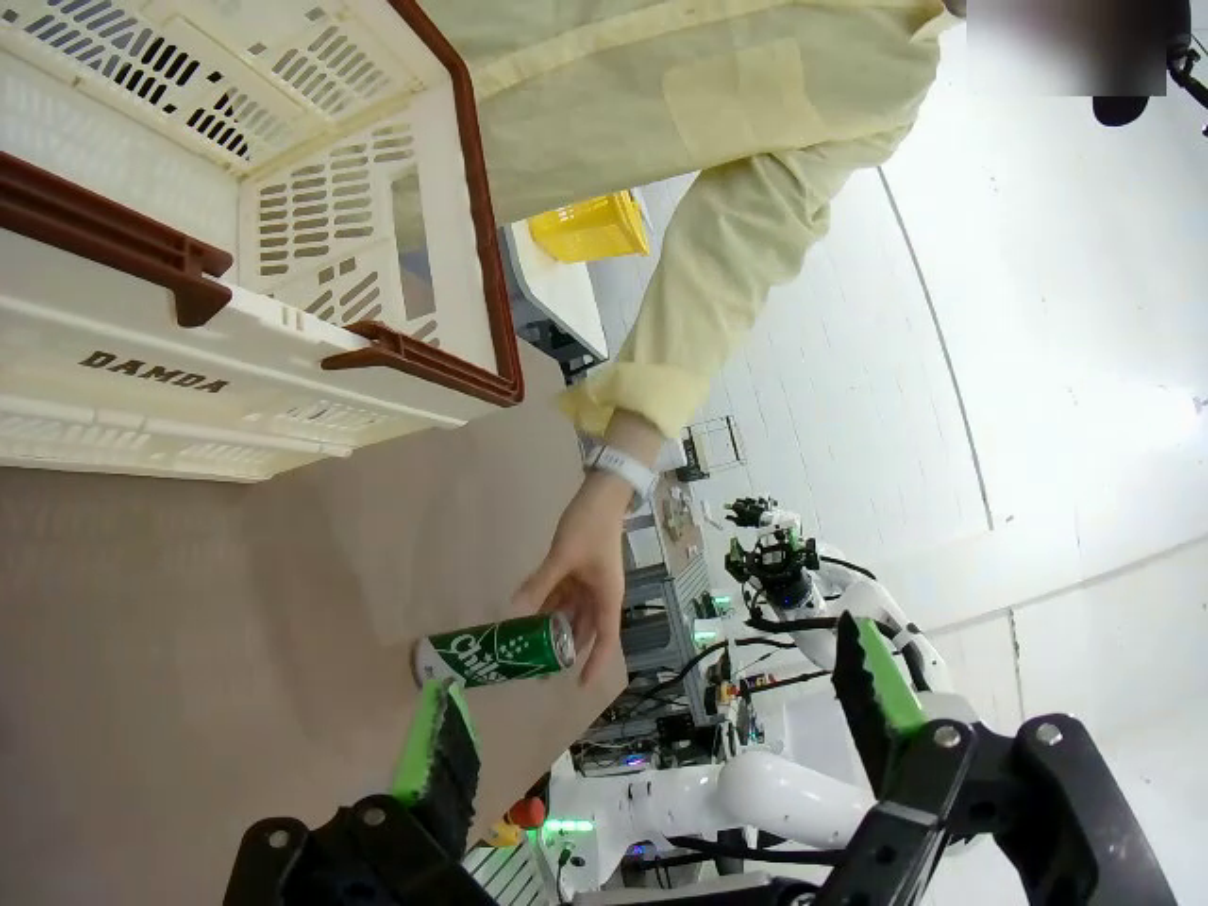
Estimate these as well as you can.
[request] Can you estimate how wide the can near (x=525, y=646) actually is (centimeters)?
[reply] 5.0
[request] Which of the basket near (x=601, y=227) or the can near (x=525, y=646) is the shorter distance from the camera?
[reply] can
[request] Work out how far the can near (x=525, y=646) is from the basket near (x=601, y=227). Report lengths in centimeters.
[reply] 99.2
